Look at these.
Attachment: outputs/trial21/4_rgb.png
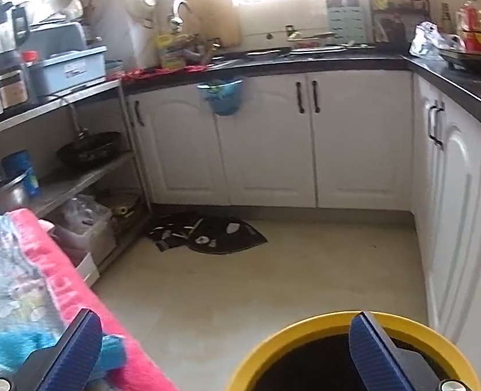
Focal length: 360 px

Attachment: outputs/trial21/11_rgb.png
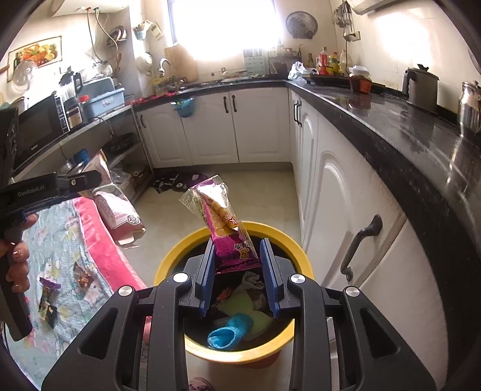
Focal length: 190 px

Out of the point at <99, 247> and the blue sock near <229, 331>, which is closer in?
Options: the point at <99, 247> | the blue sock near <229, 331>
the blue sock near <229, 331>

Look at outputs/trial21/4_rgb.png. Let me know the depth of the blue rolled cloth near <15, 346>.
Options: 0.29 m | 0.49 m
0.29 m

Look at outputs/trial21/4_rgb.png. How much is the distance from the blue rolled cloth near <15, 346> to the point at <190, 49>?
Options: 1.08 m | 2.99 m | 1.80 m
1.80 m

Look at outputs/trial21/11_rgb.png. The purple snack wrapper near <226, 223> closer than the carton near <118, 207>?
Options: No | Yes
Yes

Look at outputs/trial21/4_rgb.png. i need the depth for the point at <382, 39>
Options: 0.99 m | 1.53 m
1.53 m

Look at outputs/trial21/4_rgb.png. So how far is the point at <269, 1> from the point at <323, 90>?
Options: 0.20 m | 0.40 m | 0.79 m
0.79 m

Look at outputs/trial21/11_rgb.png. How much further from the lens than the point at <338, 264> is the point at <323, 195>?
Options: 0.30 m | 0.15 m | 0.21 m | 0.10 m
0.15 m

